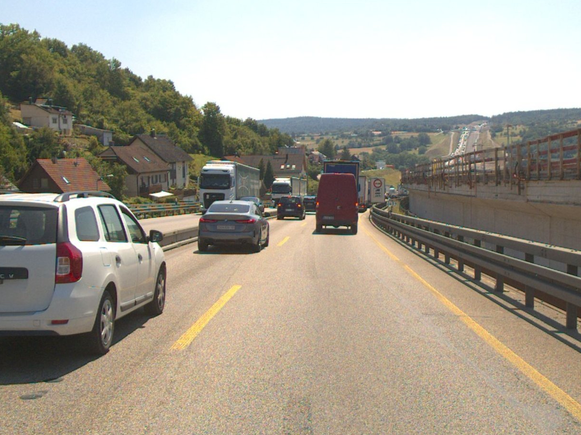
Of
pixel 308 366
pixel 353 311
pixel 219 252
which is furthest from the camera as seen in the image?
pixel 219 252

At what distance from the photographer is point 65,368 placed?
708cm

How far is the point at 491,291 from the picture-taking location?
44.6 feet

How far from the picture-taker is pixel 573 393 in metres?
6.28

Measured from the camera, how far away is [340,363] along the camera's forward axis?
7352 millimetres

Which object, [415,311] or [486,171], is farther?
[486,171]

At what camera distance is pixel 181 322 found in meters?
9.61

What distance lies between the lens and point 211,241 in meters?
21.5

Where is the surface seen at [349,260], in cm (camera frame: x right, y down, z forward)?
(151, 107, 1984)

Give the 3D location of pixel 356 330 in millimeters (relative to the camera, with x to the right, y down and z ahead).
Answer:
(783, 1289, 9213)

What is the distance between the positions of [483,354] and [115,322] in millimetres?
3757

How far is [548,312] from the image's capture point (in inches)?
431

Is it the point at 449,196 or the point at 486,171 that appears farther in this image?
the point at 449,196

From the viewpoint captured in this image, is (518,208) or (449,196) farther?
(449,196)

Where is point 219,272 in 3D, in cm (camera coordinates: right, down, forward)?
(-147, 109, 1614)

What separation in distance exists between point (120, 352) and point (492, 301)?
21.4 feet

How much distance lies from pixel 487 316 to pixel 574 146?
16.5 m

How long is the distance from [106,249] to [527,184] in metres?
25.7

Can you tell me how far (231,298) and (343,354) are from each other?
14.7 feet

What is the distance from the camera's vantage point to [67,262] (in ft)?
21.4

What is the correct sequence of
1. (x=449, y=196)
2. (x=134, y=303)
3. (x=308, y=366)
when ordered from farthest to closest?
1. (x=449, y=196)
2. (x=134, y=303)
3. (x=308, y=366)

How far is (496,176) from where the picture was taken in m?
35.4

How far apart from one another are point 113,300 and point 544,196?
23.7 m
